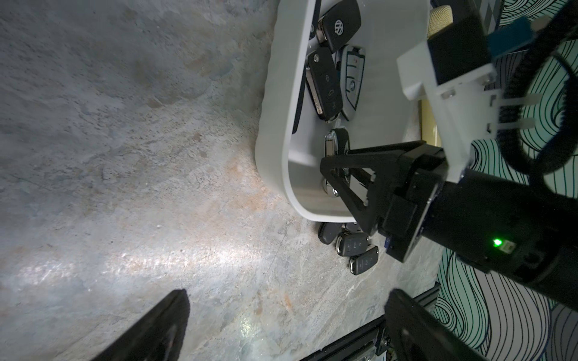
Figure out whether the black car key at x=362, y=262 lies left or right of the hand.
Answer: The black car key at x=362, y=262? right.
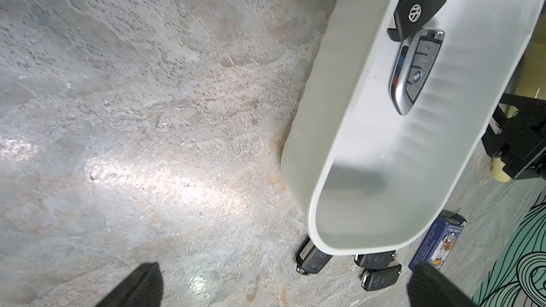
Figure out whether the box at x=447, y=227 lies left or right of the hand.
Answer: The box at x=447, y=227? right.
